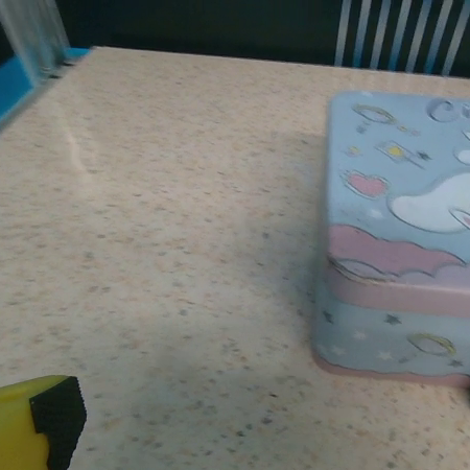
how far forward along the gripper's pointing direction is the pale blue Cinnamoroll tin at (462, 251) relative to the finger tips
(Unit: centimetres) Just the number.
6
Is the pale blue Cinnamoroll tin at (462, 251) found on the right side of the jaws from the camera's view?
Yes.
